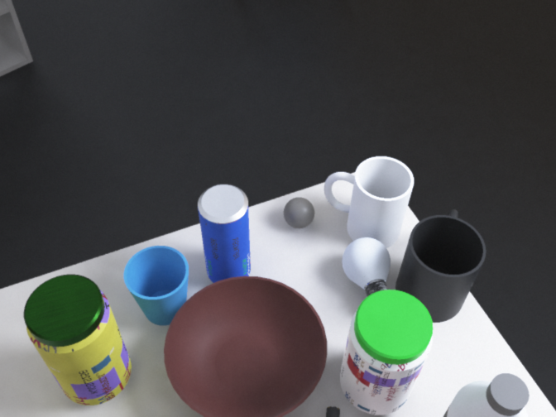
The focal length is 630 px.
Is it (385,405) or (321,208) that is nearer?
(385,405)

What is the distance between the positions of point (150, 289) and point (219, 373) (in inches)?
5.14

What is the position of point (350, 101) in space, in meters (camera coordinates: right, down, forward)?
(0.215, -0.318, 1.876)

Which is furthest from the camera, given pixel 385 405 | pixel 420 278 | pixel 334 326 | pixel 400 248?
pixel 400 248

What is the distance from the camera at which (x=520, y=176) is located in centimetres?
169.8

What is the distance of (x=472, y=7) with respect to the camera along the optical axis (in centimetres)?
219.1

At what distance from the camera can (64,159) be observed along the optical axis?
1.714 meters

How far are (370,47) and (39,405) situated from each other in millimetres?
1646

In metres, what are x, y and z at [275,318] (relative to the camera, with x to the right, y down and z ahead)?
(-0.002, 0.125, 0.716)

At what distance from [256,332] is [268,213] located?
175 millimetres

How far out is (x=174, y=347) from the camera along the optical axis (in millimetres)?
670

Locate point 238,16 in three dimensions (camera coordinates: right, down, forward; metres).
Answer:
(-0.132, -0.643, 2.129)

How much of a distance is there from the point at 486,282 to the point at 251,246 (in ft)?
2.880

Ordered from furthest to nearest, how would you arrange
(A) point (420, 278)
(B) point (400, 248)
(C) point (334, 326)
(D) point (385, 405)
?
1. (B) point (400, 248)
2. (C) point (334, 326)
3. (A) point (420, 278)
4. (D) point (385, 405)

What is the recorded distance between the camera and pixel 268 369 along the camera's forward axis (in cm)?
68.8

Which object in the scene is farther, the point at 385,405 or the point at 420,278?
the point at 420,278

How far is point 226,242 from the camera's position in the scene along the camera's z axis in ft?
2.234

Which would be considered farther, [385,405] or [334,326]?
[334,326]

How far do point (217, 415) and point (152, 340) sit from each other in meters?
0.130

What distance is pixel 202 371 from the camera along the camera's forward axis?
26.87 inches

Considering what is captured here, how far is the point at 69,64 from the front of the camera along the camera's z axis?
1.958 metres

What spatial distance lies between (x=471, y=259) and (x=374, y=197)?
13.1cm

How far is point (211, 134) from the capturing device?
1780mm
